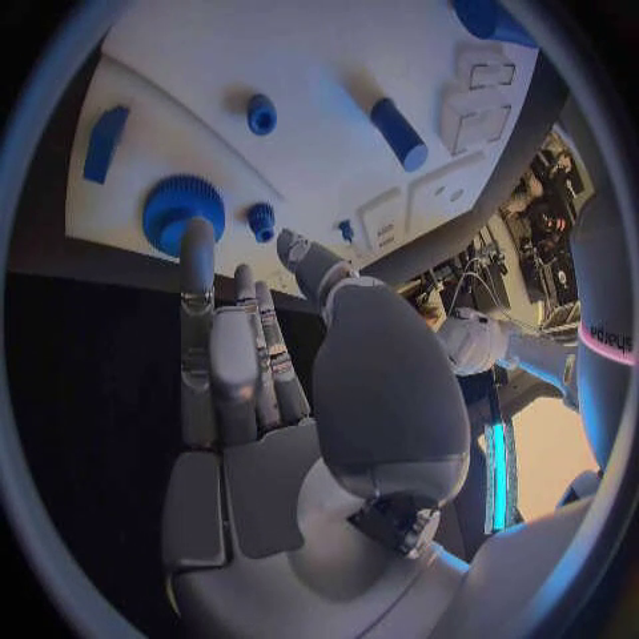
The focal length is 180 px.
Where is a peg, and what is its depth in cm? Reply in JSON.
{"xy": [260, 220], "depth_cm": 13.0}
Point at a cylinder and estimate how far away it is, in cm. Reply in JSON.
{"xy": [400, 133], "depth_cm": 7.1}
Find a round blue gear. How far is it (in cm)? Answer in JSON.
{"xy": [184, 212], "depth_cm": 9.1}
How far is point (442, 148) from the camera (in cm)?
11.4
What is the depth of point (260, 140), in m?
0.08
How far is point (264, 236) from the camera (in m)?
0.14
